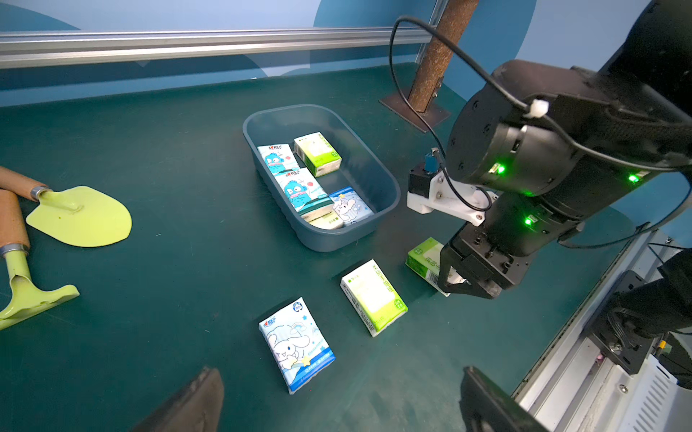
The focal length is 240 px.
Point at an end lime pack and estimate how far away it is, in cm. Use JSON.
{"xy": [376, 300], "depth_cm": 28.2}
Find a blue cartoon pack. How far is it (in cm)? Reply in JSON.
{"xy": [296, 342], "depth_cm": 24.3}
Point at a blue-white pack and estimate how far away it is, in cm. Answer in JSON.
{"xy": [351, 209], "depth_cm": 34.8}
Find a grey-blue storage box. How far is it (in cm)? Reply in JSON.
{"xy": [272, 126], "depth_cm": 39.8}
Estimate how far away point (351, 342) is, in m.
0.277
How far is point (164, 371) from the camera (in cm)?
23.2
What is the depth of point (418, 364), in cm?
27.8
